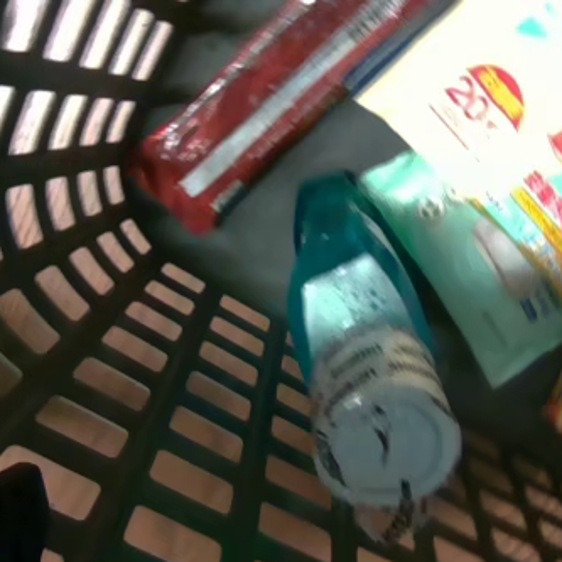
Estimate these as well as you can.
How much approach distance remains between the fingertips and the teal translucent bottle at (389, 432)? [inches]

0.8 in from the fingertips.

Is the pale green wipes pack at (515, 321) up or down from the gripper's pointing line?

It's down in the gripper's frame.

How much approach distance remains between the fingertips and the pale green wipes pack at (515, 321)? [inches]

6.5 in from the fingertips.

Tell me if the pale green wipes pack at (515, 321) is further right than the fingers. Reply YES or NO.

YES

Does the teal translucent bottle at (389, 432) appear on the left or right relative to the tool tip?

Right, that's it.

